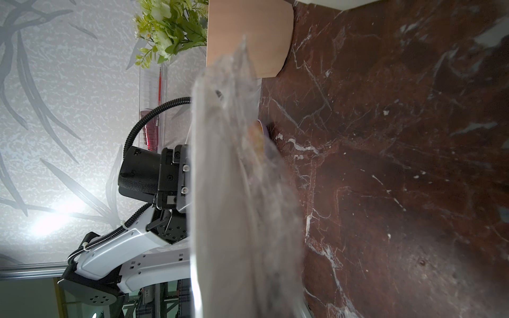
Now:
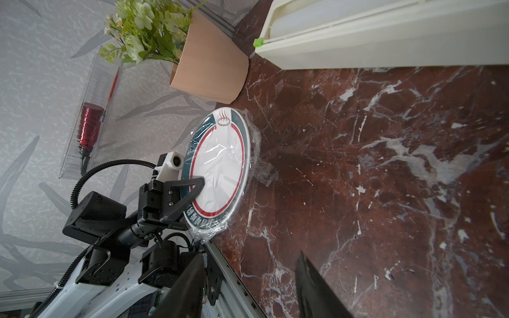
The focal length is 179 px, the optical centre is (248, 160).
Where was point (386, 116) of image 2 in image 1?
out of view
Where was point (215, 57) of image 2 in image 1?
[247, 23]
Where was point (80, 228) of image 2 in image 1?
moved
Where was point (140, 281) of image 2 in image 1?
moved
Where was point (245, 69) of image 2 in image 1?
[290, 23]
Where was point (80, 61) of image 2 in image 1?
[133, 70]
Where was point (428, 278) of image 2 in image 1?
out of view
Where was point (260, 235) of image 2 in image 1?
[322, 252]
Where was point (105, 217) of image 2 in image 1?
moved
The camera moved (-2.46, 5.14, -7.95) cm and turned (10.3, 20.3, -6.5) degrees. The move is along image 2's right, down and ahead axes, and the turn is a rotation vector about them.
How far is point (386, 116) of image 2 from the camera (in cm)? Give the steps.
Same point in image 1: out of view, so can't triangulate
Depth: about 20.6 cm
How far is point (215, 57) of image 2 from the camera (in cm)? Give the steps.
Same point in image 1: (247, 23)
Lens distortion: small, but non-square pixels can throw off triangulation
Depth: about 45.7 cm
